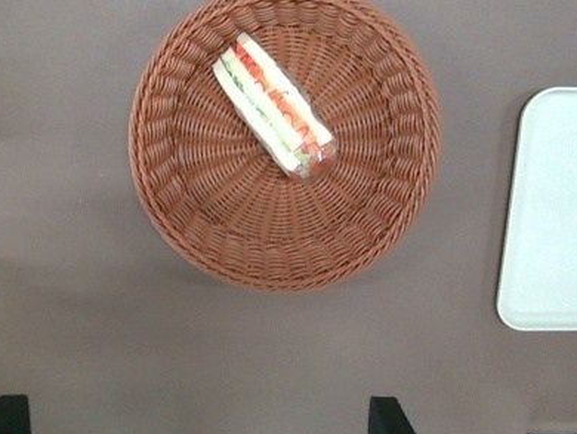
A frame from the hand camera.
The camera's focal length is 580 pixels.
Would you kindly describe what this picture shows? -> Seen from above, a wrapped sandwich lies in a round reddish-brown wicker basket on a grey surface, with part of a pale tray at the right and dark gripper tips at the bottom edge.
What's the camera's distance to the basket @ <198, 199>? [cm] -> ~59.3 cm
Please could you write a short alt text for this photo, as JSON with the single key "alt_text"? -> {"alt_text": "Overhead view of a wrapped sandwich in a round wicker basket, beside a pale tray on a grey surface"}
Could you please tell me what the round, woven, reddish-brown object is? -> A wicker basket
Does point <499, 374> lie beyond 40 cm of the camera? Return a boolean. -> true
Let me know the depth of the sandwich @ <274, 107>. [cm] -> ~48.7 cm
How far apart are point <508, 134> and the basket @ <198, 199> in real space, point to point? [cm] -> ~32.9 cm
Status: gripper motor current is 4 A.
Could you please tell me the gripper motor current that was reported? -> 4 A
